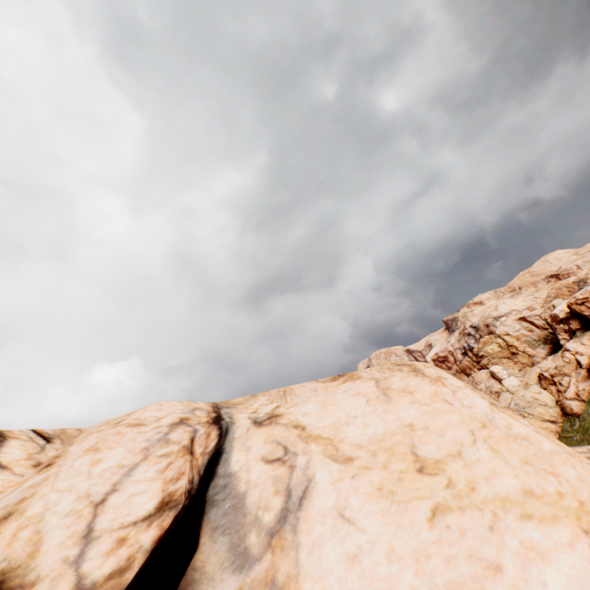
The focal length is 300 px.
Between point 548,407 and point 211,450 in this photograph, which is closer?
point 211,450

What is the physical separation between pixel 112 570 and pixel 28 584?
0.77 m

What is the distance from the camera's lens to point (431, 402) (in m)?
7.39

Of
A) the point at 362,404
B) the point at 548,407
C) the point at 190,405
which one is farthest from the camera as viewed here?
the point at 548,407

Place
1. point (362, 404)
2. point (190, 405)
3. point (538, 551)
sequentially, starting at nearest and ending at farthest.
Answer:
point (538, 551) → point (190, 405) → point (362, 404)

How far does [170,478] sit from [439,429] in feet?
17.7

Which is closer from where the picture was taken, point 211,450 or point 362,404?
point 211,450

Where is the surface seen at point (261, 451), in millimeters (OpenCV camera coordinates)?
(-680, 3157, 5961)

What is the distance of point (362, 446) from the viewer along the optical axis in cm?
594

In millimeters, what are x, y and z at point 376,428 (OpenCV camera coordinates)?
(1774, 2896, 6414)

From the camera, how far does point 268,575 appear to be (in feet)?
13.6

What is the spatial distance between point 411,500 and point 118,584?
4272 millimetres

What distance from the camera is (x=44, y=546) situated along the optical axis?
343 centimetres

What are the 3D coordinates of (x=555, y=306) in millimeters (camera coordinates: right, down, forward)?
(35616, 1576, 40344)

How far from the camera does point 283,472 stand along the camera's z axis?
5.52m

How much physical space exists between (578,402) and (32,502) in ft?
141

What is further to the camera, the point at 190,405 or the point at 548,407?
the point at 548,407

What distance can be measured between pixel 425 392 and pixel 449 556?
4008 mm

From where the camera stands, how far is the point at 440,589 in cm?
390

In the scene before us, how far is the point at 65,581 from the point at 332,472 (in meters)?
3.91

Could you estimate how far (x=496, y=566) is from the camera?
410 cm

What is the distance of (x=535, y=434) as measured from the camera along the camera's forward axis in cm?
628

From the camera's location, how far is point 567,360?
33.9 m
